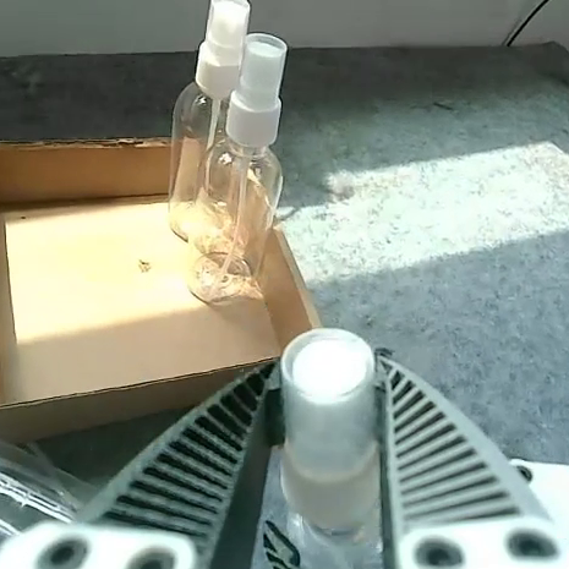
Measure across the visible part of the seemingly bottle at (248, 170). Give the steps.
Physical size ≈ 4.0 cm
Edge pixels: (204, 161), (282, 177)
Apparent size = √((282 − 204)² + (177 − 161)²) = 80 px
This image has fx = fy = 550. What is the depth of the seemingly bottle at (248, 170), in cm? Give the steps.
Depth = focal length × physical size ÷ apparent size = 550 × 4.0 ÷ 80 = 27.5 cm
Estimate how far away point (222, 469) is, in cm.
9.9
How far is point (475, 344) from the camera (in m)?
0.35
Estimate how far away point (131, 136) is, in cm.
38.1
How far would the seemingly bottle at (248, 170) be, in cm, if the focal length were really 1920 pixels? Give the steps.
Depth = focal length × physical size ÷ apparent size = 1920 × 4.0 ÷ 80 = 96.0 cm
